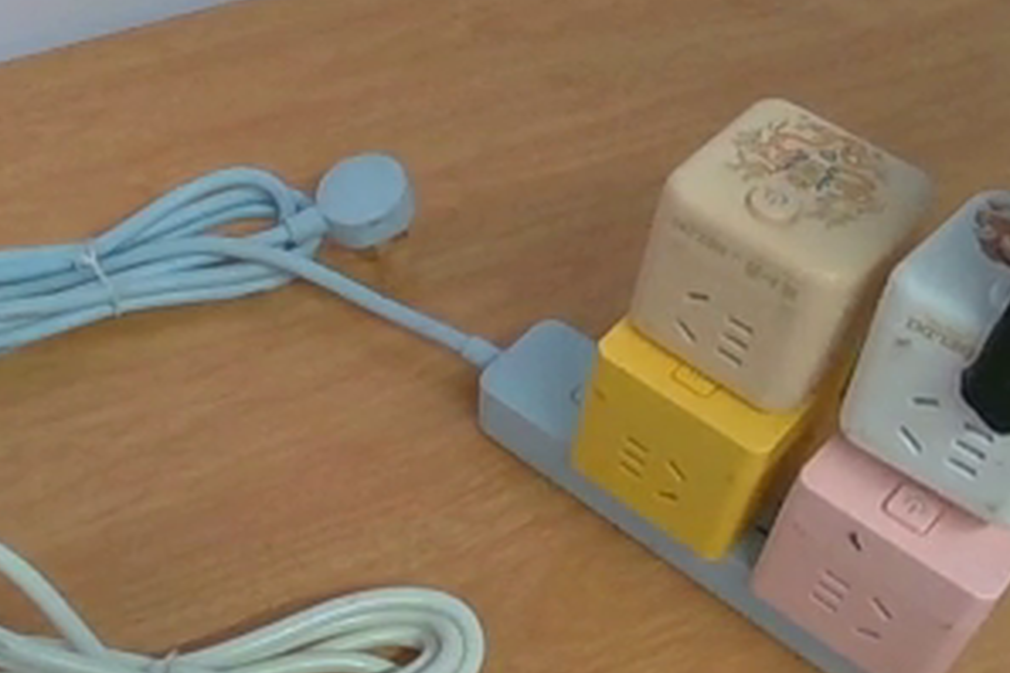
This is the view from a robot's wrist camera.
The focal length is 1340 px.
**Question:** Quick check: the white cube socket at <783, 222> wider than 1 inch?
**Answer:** yes

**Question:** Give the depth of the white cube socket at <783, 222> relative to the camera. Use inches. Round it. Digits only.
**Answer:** 13

